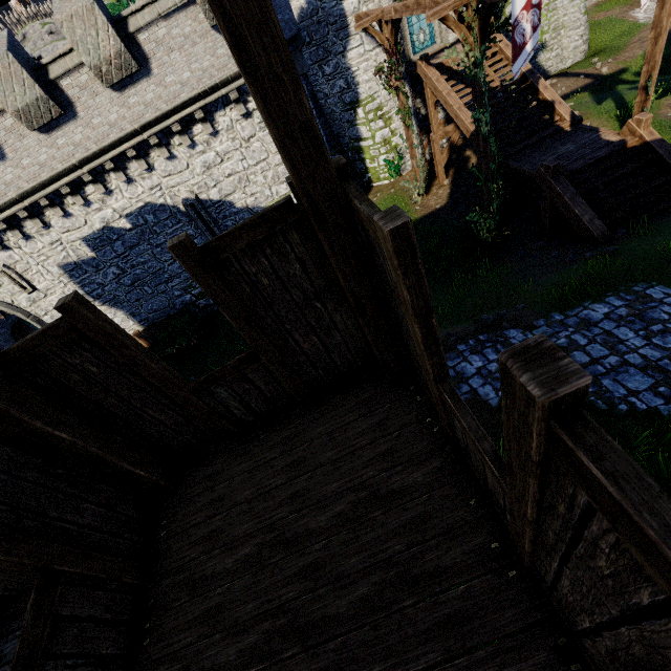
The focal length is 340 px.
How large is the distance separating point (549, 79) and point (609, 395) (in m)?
22.2

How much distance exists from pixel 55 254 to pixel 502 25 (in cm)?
1834

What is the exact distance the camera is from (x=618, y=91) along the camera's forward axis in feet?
52.2

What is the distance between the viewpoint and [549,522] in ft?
4.25

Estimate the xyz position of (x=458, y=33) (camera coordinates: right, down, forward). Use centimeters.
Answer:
(323, -792, 879)

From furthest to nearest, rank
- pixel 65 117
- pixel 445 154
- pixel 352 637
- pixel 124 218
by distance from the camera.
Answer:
pixel 445 154, pixel 124 218, pixel 65 117, pixel 352 637

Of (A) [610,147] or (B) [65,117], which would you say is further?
(B) [65,117]

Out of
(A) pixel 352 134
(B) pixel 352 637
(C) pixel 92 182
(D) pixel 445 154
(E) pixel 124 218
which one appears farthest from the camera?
(A) pixel 352 134

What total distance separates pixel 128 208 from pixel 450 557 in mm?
16858

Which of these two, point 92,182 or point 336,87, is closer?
point 92,182

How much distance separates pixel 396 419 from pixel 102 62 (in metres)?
14.5

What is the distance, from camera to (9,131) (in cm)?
1149

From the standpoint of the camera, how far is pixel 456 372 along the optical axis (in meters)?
7.02

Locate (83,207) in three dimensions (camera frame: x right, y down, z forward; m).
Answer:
(-10.42, -5.31, 13.87)

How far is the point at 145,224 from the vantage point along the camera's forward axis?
14891mm

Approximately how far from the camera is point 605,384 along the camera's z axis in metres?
5.61

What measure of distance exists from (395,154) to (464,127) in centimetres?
664

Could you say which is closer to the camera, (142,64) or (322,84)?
(142,64)

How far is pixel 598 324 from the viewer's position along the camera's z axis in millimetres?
6664

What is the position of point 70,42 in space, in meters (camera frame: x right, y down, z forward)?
(-8.06, -8.92, 10.21)

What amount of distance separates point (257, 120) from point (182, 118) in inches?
111

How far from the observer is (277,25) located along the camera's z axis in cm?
154

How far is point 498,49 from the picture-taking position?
1417 cm
